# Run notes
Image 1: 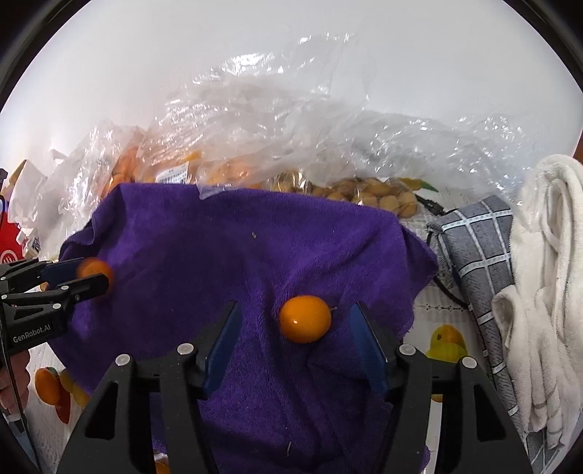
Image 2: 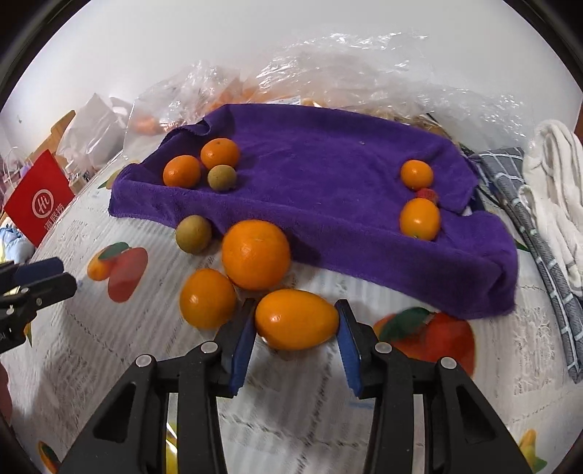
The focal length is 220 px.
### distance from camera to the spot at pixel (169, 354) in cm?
11.0

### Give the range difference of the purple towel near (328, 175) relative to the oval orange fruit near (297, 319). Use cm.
10.6

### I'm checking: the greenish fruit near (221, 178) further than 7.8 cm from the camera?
yes

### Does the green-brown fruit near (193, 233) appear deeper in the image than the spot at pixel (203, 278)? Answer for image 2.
yes

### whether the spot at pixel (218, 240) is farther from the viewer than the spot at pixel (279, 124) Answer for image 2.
no

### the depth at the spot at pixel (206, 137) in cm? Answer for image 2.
24.2

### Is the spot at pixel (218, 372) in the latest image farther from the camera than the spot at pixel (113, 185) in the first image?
no

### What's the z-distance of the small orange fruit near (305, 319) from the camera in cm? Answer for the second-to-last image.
12.9

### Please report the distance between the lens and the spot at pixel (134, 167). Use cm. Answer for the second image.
17.1

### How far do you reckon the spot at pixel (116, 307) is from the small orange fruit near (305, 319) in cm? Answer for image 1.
17.2

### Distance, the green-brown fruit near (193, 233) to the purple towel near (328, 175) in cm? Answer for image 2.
13.2

